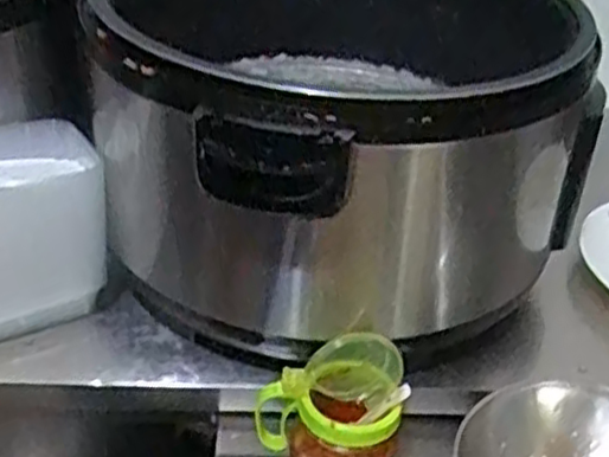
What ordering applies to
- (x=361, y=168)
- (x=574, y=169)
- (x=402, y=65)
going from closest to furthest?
(x=361, y=168)
(x=574, y=169)
(x=402, y=65)

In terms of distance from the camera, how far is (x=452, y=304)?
717mm

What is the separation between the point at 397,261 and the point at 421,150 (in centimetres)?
10.2

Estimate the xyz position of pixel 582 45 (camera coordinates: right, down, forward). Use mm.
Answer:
(214, -141, 654)

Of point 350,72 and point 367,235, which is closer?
point 367,235

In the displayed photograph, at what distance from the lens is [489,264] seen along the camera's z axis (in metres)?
0.707

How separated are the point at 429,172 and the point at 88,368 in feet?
1.073

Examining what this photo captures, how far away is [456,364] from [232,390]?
18.7cm

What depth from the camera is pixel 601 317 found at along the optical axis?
0.813m

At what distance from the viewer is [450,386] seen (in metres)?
0.711

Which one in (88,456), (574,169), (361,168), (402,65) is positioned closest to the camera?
(361,168)

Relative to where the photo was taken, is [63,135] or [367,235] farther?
[63,135]

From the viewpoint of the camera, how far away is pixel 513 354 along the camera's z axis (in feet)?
2.382

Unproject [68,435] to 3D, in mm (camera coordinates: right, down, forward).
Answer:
(-218, 191, 786)

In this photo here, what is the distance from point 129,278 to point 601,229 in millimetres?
486

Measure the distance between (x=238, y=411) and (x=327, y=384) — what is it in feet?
0.324

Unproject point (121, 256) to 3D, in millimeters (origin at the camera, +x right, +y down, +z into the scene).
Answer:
(-150, 23, 704)

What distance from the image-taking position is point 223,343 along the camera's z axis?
0.693 metres

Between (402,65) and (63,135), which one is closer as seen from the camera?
(63,135)

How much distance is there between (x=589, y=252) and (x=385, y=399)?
350 mm

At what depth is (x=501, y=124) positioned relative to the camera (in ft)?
2.093

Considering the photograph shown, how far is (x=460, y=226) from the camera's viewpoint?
0.674 meters

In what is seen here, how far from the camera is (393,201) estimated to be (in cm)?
66.0
